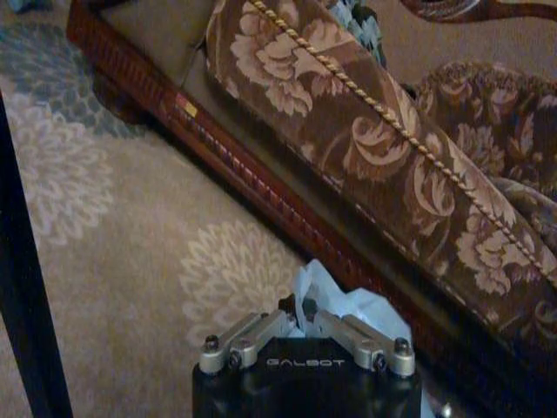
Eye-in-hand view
point <506, 103> z distance from camera (millimetres): 1170
greater camera distance (point <473, 78>, point <501, 309>): point <473, 78>
point <323, 69> z distance from camera (millimetres): 575
sensor-to-point <300, 186> distance (millimetres): 758
point-to-point distance point <506, 103>–point <323, 69> (millimetres): 1043
deeper of point <369, 203> and point <285, 27>: point <369, 203>
